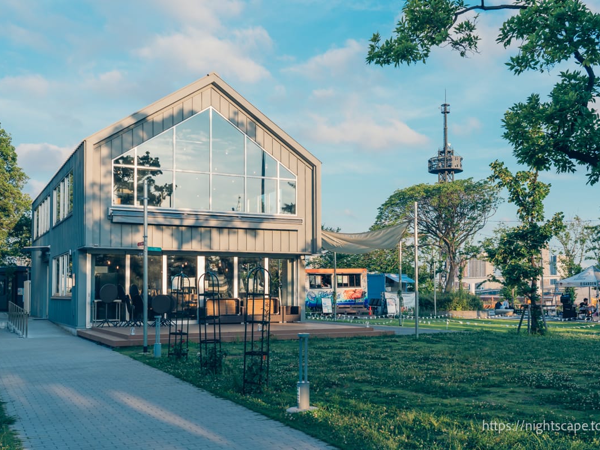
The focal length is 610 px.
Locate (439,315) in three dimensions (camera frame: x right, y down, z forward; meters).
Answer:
(7.52, 4.90, 32.95)

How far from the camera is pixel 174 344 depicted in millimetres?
15608

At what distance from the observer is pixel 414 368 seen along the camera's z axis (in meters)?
11.4

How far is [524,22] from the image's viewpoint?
765 centimetres

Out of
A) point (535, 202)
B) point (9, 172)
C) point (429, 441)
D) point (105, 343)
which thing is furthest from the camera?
point (9, 172)

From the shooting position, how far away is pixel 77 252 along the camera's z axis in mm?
19950

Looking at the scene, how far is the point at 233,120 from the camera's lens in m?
21.8

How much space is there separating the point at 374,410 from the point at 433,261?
131ft

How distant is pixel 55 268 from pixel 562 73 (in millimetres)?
22231

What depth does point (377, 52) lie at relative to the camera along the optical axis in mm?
8752

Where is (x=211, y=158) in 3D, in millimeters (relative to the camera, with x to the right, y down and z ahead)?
(-3053, -2291, 21161)

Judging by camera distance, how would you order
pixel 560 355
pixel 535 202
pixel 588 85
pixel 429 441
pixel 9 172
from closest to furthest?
pixel 429 441 < pixel 588 85 < pixel 560 355 < pixel 535 202 < pixel 9 172

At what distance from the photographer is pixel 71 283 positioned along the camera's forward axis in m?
21.0

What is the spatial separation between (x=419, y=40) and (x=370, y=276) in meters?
30.6

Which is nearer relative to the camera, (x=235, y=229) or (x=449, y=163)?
(x=235, y=229)

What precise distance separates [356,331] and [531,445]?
13656 millimetres

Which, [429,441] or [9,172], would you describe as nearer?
[429,441]

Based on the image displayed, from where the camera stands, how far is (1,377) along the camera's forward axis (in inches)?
440

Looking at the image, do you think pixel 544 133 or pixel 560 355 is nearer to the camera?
pixel 544 133

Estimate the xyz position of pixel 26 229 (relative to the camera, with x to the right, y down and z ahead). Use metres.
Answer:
(-17.72, 0.27, 40.09)

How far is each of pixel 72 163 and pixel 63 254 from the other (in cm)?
361

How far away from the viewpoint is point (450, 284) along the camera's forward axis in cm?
4571

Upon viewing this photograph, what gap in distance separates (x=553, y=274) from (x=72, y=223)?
71.0m
